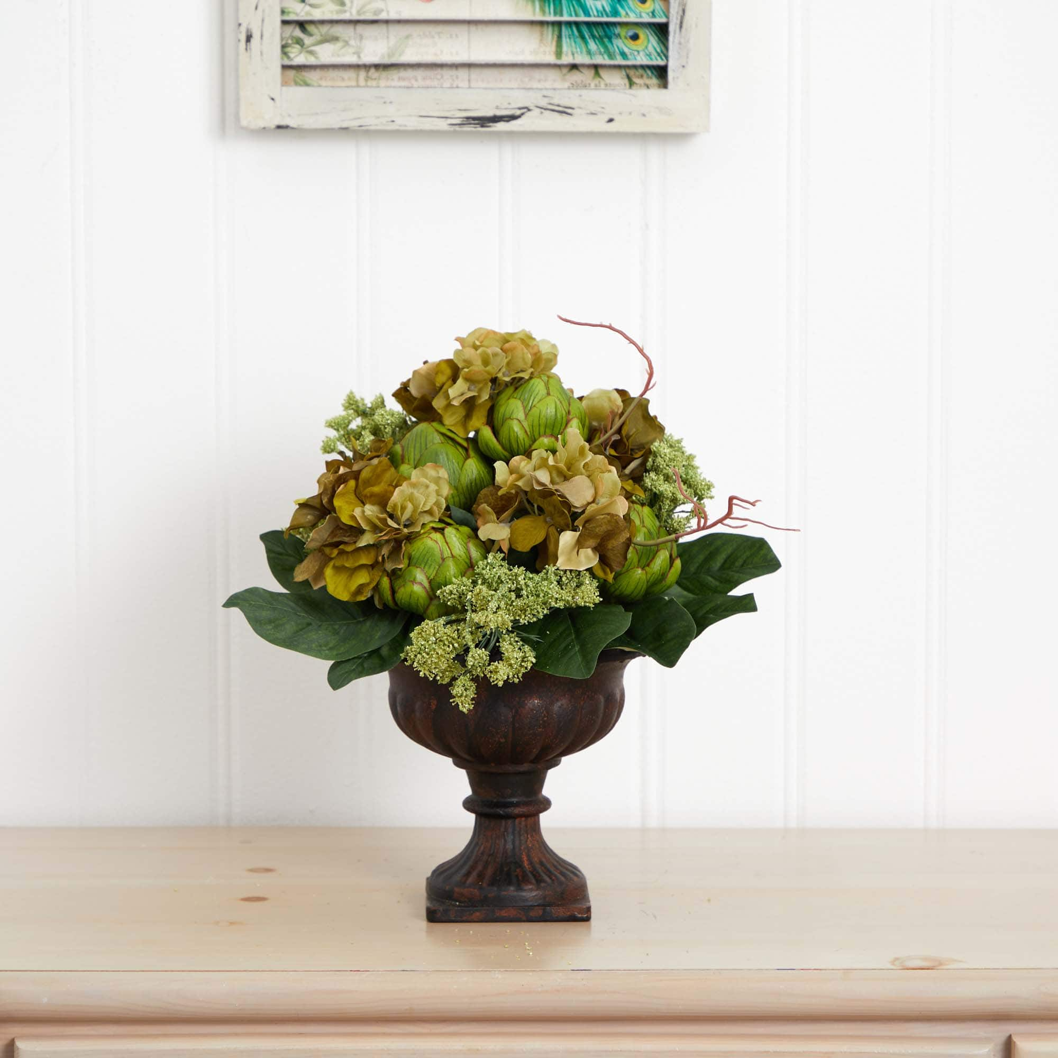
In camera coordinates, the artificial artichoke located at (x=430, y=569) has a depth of 104.5 cm.
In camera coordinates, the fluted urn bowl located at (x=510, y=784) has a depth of 111.8 cm.
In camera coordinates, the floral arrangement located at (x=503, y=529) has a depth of 104.3 cm.
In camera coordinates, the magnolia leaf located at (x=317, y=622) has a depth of 108.1 cm.
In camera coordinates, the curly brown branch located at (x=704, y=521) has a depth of 109.2 cm.
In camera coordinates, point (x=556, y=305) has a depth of 140.7 cm.
